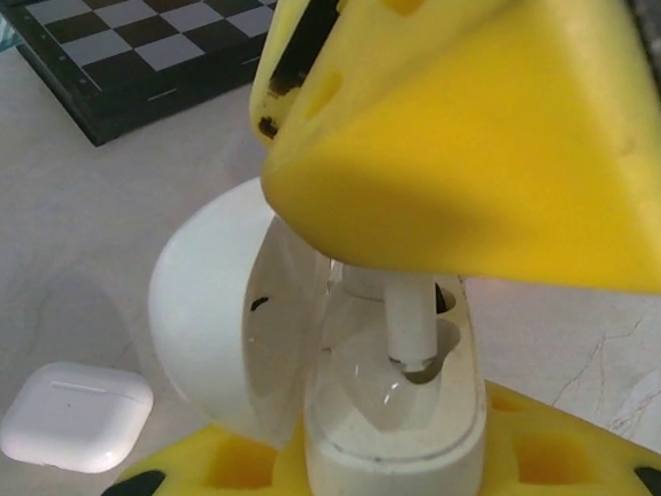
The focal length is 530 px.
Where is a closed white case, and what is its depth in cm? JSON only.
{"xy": [78, 414], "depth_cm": 22.9}
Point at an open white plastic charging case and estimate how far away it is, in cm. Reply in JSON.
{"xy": [388, 428], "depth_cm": 5.2}
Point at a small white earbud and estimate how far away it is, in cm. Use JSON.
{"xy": [408, 327], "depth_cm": 6.2}
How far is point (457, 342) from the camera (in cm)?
6.5
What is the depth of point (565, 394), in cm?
26.8
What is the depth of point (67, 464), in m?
0.222
